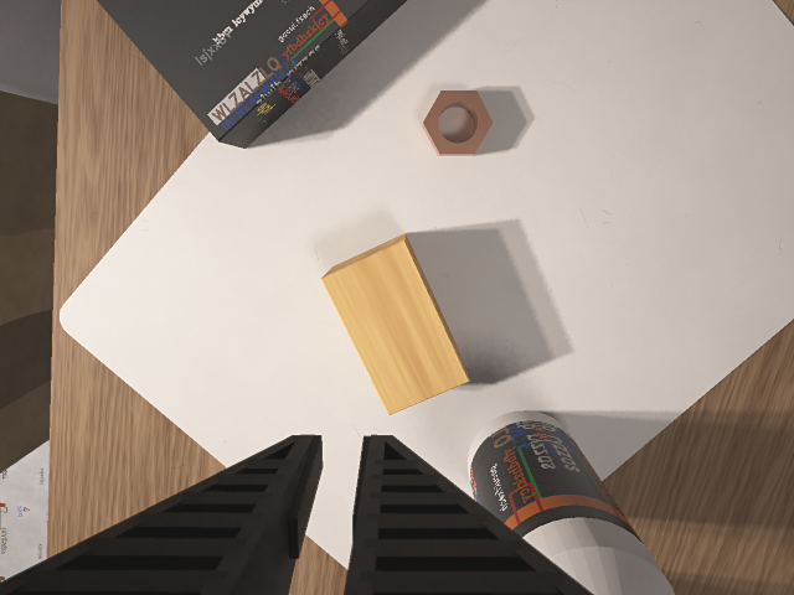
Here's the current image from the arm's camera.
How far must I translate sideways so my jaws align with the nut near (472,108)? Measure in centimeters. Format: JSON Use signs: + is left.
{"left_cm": -4.9}
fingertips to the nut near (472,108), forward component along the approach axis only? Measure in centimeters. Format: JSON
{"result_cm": 19.9}
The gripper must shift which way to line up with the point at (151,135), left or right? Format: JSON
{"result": "left"}
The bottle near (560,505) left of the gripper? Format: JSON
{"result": false}
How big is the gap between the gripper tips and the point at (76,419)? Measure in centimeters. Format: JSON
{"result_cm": 31.0}
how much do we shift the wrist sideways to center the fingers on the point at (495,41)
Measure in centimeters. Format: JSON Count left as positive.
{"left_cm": -6.3}
